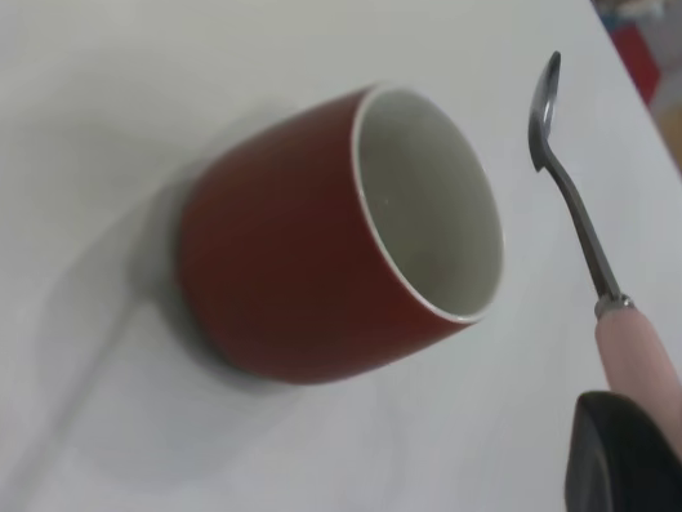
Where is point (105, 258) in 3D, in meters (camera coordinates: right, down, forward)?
(-0.076, 0.001, 0.258)

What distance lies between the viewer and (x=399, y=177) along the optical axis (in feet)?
0.967

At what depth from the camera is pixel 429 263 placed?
29.3 centimetres

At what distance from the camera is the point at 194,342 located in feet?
0.900

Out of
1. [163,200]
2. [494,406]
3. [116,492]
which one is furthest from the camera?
[494,406]

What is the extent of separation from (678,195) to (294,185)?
592 mm

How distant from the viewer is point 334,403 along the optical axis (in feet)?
1.043

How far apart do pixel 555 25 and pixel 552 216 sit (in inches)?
7.28

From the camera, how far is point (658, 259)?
2.118ft

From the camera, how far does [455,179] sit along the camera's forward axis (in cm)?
28.8

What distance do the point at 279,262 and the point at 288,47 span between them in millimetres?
158

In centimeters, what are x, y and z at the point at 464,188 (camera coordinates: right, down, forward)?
(4.5, -2.5, 28.8)

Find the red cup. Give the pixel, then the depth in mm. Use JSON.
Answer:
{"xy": [320, 262], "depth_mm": 233}

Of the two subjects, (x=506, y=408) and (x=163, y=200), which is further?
(x=506, y=408)

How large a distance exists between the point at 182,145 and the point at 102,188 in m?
0.042

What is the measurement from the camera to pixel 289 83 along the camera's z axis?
0.358m

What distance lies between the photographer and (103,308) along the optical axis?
0.830 feet

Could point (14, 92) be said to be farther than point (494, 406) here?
No
